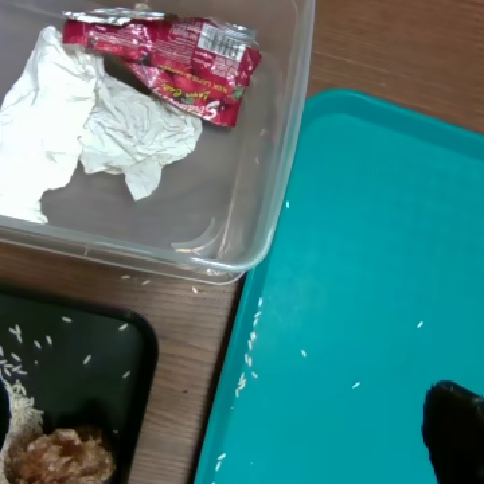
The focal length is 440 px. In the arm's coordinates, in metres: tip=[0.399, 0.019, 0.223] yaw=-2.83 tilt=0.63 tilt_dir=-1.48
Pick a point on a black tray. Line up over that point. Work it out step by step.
Black tray: at (84, 394)
Going straight down, the gripper lands at: (164, 336)
Offset right in the picture: about -0.055 m
Offset up in the picture: about -0.040 m
Picture right, in the arm's axes = (cos(yaw), sin(yaw)) = (cos(-2.83), sin(-2.83)) = (-0.952, -0.307)
Picture up, in the arm's axes = (-sin(yaw), cos(yaw)) = (0.307, -0.952)
Move = offset right * picture right + offset up * picture up = -0.055 * (-0.952, -0.307) + (-0.040) * (0.307, -0.952) = (0.040, 0.055) m
Goal = tip + move = (0.399, 0.019) + (0.040, 0.055) = (0.439, 0.074) m
Distance to move = sqrt(0.040^2 + 0.055^2) = 0.068 m
Lined up already (within 0.02 m)? 0.068 >= 0.02, so no
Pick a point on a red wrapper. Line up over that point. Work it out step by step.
Red wrapper: at (194, 55)
Going straight down, the gripper lands at: (164, 336)
Offset right in the picture: about 0.013 m
Offset up in the picture: about 0.201 m
Picture right, in the arm's axes = (cos(yaw), sin(yaw)) = (cos(-2.83), sin(-2.83)) = (-0.952, -0.307)
Picture up, in the arm's axes = (-sin(yaw), cos(yaw)) = (0.307, -0.952)
Move = offset right * picture right + offset up * picture up = 0.013 * (-0.952, -0.307) + 0.201 * (0.307, -0.952) = (0.049, -0.195) m
Goal = tip + move = (0.399, 0.019) + (0.049, -0.195) = (0.448, -0.176) m
Distance to move = sqrt(0.049^2 + (-0.195)^2) = 0.201 m
Lined up already (within 0.02 m)? 0.201 >= 0.02, so no
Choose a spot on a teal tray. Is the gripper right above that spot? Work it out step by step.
Teal tray: at (436, 274)
Going straight down, the gripper lands at: (164, 336)
Offset right in the picture: about 0.217 m
Offset up in the picture: about 0.050 m
Picture right, in the arm's axes = (cos(yaw), sin(yaw)) = (cos(-2.83), sin(-2.83)) = (-0.952, -0.307)
Picture up, in the arm's axes = (-sin(yaw), cos(yaw)) = (0.307, -0.952)
Move = offset right * picture right + offset up * picture up = 0.217 * (-0.952, -0.307) + 0.050 * (0.307, -0.952) = (-0.191, -0.114) m
Goal = tip + move = (0.399, 0.019) + (-0.191, -0.114) = (0.208, -0.095) m
Distance to move = sqrt((-0.191)^2 + (-0.114)^2) = 0.222 m
Lined up (within 0.02 m)? 0.222 >= 0.02, so no
